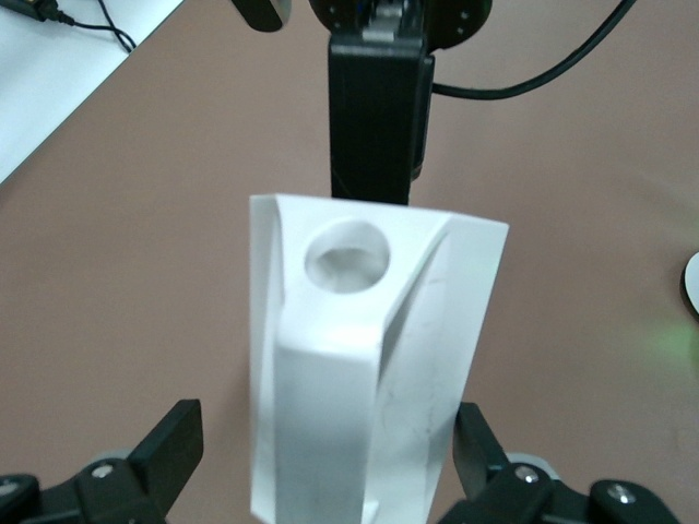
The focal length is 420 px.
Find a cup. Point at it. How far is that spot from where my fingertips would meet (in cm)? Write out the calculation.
Where the fingertips would meet: at (326, 426), depth ≈ 16.4 cm
Cup: at (371, 371), depth ≈ 10.1 cm
Ahead = object depth − fingertip depth = 10.1 − 16.4 = -6.3 cm
Right of the fingertips ≈ 1.5 cm
Down from the fingertips ≈ -3.7 cm
Distance = √(ahead² + right² + down²) = √((-6.3)² + 1.5² + (-3.7)²) = 7.5 cm
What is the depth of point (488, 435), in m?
0.12
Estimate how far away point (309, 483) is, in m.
0.12
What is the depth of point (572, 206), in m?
0.67
